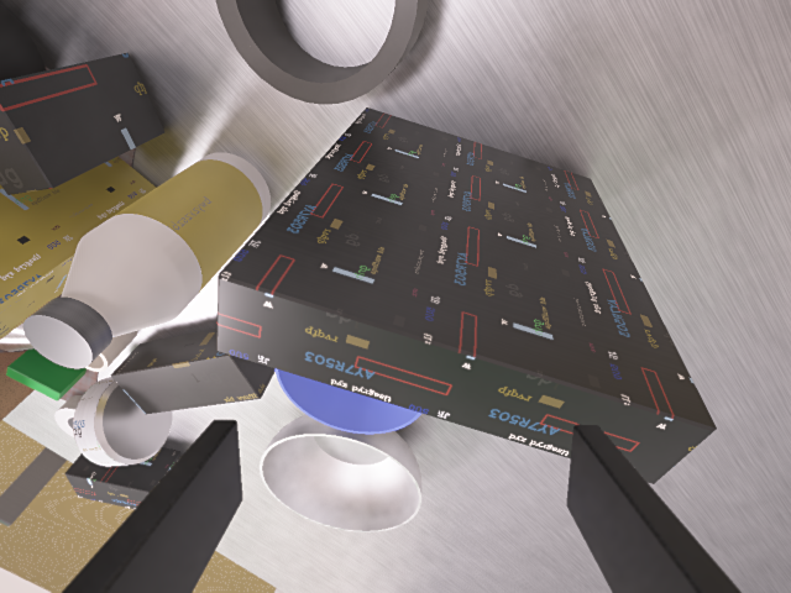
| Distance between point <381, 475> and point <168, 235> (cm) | 35 |
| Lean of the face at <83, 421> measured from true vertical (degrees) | 44 |
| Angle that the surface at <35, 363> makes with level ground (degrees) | 90 |
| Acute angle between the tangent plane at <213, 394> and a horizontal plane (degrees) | 0 |
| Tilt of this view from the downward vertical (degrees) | 37 |
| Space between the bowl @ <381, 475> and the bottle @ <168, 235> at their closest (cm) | 17 |
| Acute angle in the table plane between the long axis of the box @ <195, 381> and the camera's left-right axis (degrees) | 20 |
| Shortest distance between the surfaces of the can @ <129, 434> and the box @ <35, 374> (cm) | 4 |
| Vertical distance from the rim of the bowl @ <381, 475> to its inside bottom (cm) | 5 |
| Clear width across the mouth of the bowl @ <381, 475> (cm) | 15 |
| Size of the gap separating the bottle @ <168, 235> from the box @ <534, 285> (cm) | 7 |
